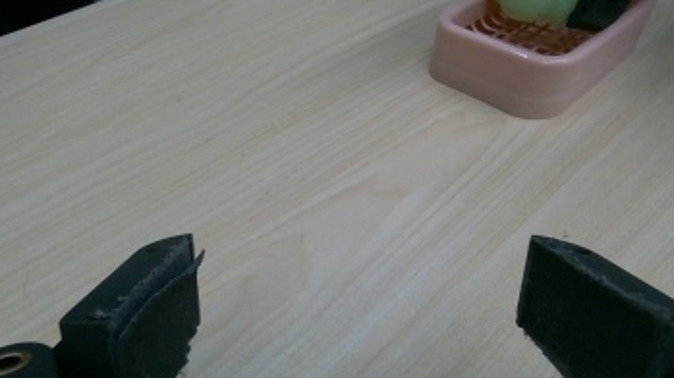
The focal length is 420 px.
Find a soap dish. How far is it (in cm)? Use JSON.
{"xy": [526, 66], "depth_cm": 21.8}
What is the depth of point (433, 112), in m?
0.24
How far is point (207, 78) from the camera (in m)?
0.28
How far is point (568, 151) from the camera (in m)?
0.22
